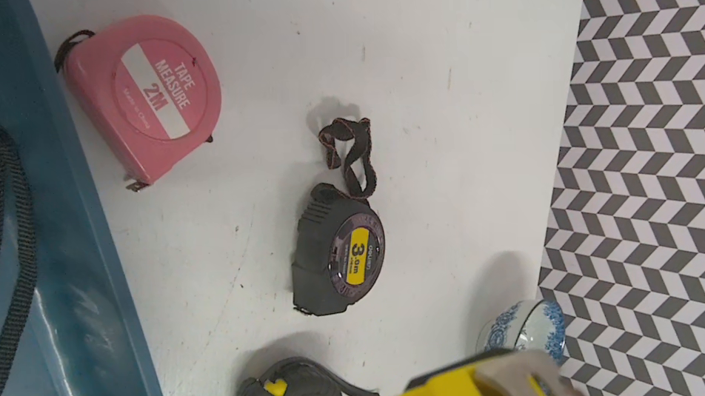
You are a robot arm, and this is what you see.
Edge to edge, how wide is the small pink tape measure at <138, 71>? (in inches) 2.4 inches
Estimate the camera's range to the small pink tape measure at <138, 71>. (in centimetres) 23.1 centimetres
